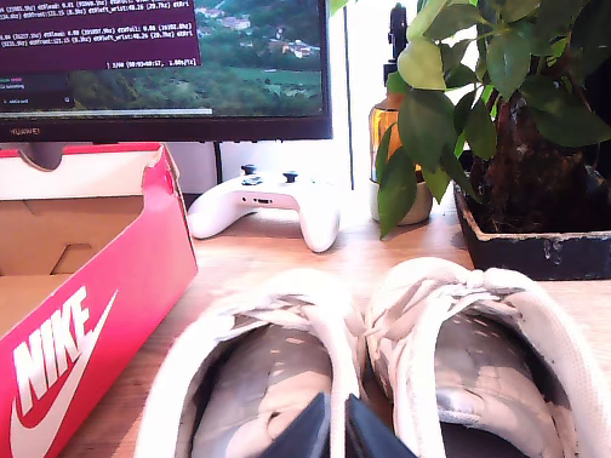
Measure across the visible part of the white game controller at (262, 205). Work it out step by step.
Actual size ~ 14.4 cm
Opposite edges: (199, 198), (340, 215)
Apparent size = sqrt((340 - 199)**2 + (215 - 198)**2) = 142 px
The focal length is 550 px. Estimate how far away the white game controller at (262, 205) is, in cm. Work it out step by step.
Distance from the camera = focal length * actual size / apparent size = 550 * 14.4 / 142 = 55.8 cm
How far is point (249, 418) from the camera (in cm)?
23.9
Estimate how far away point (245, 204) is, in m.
0.55
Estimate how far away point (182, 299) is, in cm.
45.0
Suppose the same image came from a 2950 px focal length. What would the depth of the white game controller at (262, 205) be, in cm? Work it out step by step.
Distance from the camera = focal length * actual size / apparent size = 2950 * 14.4 / 142 = 299.2 cm
